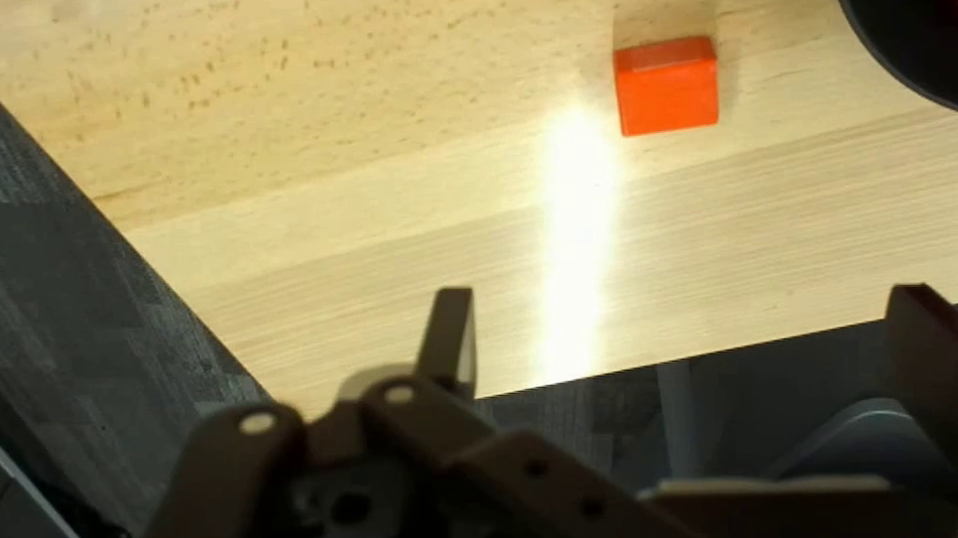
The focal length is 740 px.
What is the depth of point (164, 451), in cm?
199.3
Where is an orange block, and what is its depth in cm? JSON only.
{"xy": [666, 73], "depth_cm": 26.9}
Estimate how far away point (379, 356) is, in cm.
40.5
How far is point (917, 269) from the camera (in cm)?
36.1
